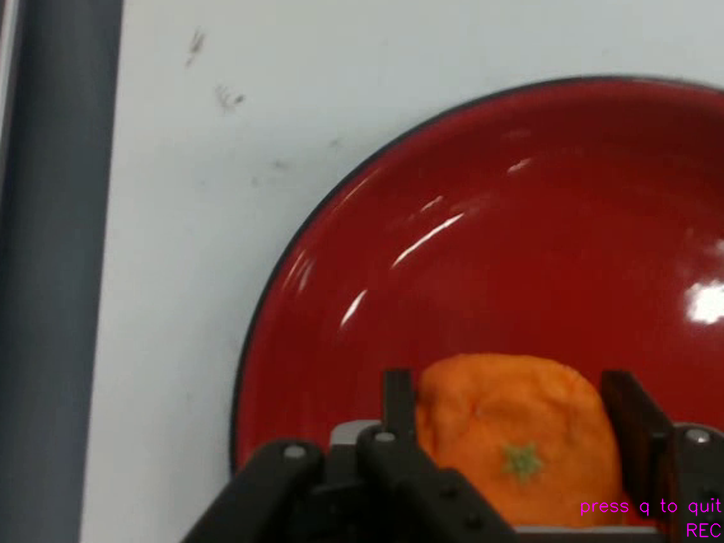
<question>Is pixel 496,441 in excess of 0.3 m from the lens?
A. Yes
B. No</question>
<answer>B</answer>
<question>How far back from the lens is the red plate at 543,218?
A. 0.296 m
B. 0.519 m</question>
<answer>A</answer>
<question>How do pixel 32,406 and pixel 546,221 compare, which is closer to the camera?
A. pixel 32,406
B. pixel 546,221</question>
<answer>B</answer>
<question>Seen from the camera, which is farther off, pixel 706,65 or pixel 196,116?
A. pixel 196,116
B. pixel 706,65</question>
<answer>A</answer>
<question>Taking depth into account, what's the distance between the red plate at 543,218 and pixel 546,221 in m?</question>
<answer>0.002 m</answer>
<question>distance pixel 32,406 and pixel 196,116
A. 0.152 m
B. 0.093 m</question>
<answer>A</answer>
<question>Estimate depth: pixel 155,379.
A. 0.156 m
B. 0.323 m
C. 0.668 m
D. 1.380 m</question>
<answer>B</answer>
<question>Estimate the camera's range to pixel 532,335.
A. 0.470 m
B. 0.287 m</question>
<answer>B</answer>
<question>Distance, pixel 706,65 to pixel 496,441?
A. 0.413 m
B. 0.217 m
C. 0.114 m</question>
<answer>B</answer>
